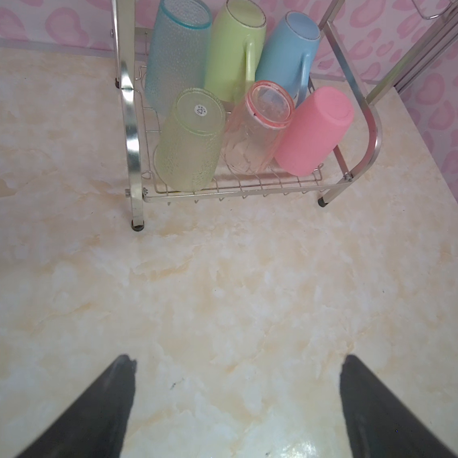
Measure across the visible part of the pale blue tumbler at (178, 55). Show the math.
True span ≈ 6.6 cm
Endpoints: (149, 51), (206, 59)
Span in the image = √((206 − 149)² + (59 − 51)²) = 58 px
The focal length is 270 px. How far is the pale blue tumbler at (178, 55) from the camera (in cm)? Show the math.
Depth = focal length × true span / span in the image = 270 × 6.6 / 58 = 30.7 cm
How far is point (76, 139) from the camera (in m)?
0.37
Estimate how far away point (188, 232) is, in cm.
37.5
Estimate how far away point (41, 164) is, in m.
0.35
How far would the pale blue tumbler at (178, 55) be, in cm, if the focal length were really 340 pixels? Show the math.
Depth = focal length × true span / span in the image = 340 × 6.6 / 58 = 38.7 cm
